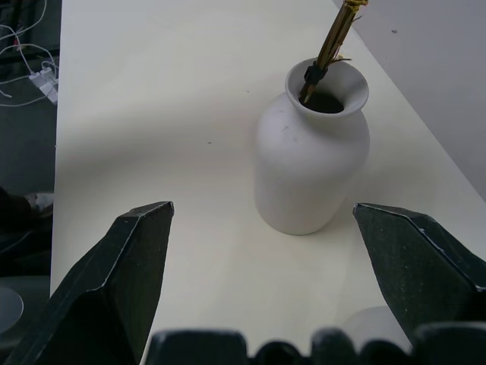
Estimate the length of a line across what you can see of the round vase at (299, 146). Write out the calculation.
Actual size ≈ 7.8 cm
Opposite edges: (256, 145), (369, 149)
Size in pixels = √((369 − 256)² + (149 − 145)²) = 113 px
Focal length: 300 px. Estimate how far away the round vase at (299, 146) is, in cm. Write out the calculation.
Depth = focal length × actual size / size in pixels = 300 × 7.8 / 113 = 20.7 cm
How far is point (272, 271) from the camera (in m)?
0.264
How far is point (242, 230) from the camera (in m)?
0.283
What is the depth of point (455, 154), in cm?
33.2
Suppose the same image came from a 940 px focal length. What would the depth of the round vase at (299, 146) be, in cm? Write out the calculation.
Depth = focal length × actual size / size in pixels = 940 × 7.8 / 113 = 64.9 cm
